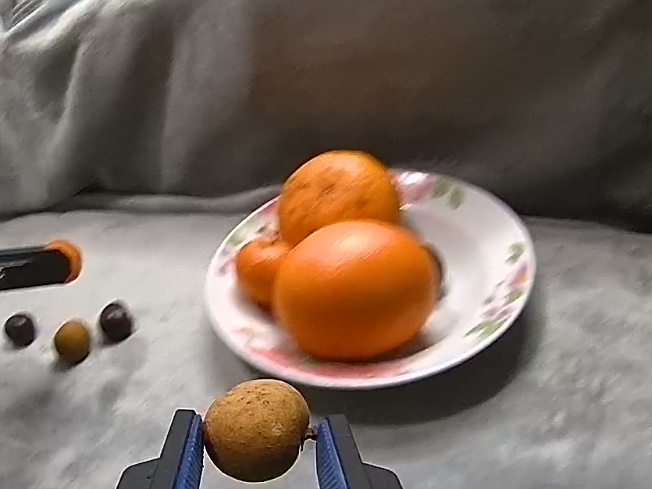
If the small brown round fruit at (252, 426) and the tangerine at (357, 289) were moved into a crowded drawer, which would need the larger clear patch, the tangerine at (357, 289) or the small brown round fruit at (252, 426)? Answer in JSON.
Answer:
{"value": "the tangerine"}
To carry the small brown round fruit at (252, 426) over to the tangerine at (357, 289), should the arm head toward the right side of the frame? Answer in JSON.
Answer:
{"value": "yes"}
If this photo were mirrored by mistake, on which side of the small brown round fruit at (252, 426) would the tangerine at (357, 289) appear, right or left? Answer in JSON.
Answer:
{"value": "left"}
If a curtain were drawn across the photo starting from the left edge, would the flowered plate at (482, 243) be hidden before the centre is? Answer in JSON.
Answer:
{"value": "no"}
When a scanner sweeps this picture from top to bottom, does it reach the tangerine at (357, 289) earlier than the small brown round fruit at (252, 426)? Answer in JSON.
Answer:
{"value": "yes"}
Does reaching the small brown round fruit at (252, 426) with the camera take a longer move than reaching the tangerine at (357, 289)? Answer in JSON.
Answer:
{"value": "no"}
